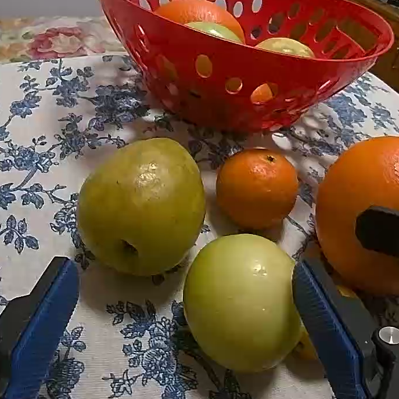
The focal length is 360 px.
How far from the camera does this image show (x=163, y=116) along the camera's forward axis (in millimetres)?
270

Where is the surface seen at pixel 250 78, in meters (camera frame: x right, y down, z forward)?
(0.029, -0.067, 0.191)

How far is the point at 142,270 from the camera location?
14.6cm

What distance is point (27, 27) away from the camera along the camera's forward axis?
101.7 cm

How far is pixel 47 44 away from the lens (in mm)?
938

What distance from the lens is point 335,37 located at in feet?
0.97

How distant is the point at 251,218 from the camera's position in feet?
0.61

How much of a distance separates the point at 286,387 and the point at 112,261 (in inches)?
3.65

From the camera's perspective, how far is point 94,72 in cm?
30.5

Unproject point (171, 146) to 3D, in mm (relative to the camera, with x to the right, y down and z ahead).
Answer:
(-13, -24, 160)

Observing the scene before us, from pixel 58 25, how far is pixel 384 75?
4.423ft

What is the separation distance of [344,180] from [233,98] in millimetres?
92

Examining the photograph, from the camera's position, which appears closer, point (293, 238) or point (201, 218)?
point (201, 218)

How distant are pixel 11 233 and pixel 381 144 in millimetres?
191

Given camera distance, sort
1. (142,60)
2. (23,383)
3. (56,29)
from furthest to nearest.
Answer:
(56,29)
(142,60)
(23,383)

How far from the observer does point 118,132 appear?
0.802ft

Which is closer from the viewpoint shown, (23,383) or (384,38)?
(23,383)
